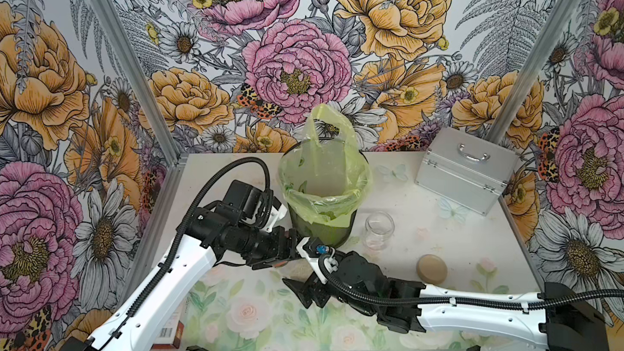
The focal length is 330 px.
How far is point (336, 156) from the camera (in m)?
0.913
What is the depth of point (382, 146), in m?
1.264
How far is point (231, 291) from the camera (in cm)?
90.3
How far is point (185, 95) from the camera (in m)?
1.081
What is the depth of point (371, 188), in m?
0.799
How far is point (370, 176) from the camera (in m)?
0.817
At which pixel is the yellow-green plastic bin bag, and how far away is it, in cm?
(325, 176), 98.7 cm
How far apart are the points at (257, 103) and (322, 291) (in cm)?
69.6
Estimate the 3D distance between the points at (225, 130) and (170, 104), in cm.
19.9
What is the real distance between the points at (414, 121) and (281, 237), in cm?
74.8
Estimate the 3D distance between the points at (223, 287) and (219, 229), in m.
0.461
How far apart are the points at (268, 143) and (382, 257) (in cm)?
59.9
